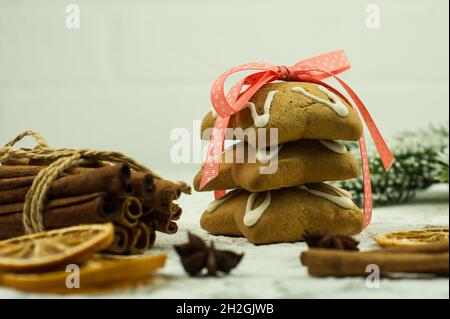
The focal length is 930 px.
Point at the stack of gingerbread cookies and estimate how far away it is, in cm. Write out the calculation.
Pixel: (294, 168)
Edges: (248, 238), (330, 92)
Size in pixels = sqrt((330 - 248)^2 + (238 - 92)^2) = 167 px
Actual size: about 6.8 cm
Depth = focal length * actual size / size in pixels = 930 * 6.8 / 167 = 37.9 cm
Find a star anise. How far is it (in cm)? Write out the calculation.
Pixel: (206, 257)
Edges: (176, 251), (237, 264)
Size in pixels = sqrt((237 - 176)^2 + (264 - 251)^2) = 62 px
Actual size: about 2.1 cm
Depth = focal length * actual size / size in pixels = 930 * 2.1 / 62 = 31.5 cm
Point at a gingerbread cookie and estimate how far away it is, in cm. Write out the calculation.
Pixel: (286, 166)
Edges: (194, 178), (354, 160)
Size in pixels = sqrt((354 - 194)^2 + (178 - 160)^2) = 161 px
Actual size: about 6.5 cm
Depth = focal length * actual size / size in pixels = 930 * 6.5 / 161 = 37.5 cm
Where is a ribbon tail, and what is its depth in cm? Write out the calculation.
Pixel: (366, 182)
Edges: (363, 135), (368, 225)
Size in pixels = sqrt((368 - 363)^2 + (225 - 135)^2) = 90 px
Actual size: about 4.0 cm
Depth = focal length * actual size / size in pixels = 930 * 4.0 / 90 = 41.3 cm
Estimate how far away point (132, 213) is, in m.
0.347
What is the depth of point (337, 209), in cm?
37.8
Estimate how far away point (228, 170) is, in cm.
38.8
